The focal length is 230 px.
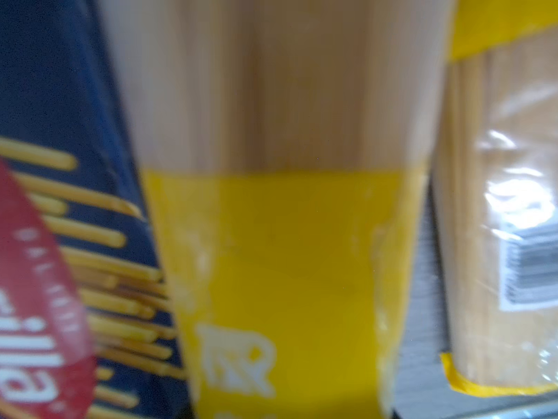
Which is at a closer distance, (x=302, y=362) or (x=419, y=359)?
(x=302, y=362)

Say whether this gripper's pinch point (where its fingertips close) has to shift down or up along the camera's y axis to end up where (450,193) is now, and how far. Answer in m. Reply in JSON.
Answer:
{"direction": "up", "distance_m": 0.052}

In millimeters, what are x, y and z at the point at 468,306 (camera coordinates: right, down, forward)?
(73, 35, 90)

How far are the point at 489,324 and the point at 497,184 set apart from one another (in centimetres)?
5.8

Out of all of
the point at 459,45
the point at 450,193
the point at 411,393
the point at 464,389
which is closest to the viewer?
the point at 459,45

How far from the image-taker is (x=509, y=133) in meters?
0.059

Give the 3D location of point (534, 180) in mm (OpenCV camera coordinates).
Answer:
(71, -7, 63)

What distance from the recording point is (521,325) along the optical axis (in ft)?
0.284

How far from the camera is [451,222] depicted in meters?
0.079

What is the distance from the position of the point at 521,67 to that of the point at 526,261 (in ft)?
0.184

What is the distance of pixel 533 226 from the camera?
0.225 ft

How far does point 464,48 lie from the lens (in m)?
0.054

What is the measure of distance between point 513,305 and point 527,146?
0.056 metres

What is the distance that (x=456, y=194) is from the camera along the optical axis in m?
0.072

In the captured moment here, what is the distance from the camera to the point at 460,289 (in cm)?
8.9

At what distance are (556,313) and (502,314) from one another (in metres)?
0.016

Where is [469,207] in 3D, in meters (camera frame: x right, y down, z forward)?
(0.059, -0.001, 0.071)

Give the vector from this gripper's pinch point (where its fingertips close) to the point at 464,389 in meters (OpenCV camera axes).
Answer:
(0.085, 0.032, 0.013)

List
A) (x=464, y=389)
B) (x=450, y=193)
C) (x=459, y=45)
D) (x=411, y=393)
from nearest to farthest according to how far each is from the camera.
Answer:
(x=459, y=45), (x=450, y=193), (x=464, y=389), (x=411, y=393)

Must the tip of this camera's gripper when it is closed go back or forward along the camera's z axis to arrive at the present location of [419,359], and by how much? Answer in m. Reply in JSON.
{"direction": "forward", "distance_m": 0.029}

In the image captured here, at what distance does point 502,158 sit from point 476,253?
0.104 ft

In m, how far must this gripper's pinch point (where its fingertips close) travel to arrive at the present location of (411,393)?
0.099

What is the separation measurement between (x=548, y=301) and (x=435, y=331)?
0.049 m

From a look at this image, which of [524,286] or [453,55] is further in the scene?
[524,286]

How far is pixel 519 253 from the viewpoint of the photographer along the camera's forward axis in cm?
7.3

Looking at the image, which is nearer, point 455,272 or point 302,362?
point 302,362

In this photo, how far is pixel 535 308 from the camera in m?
0.082
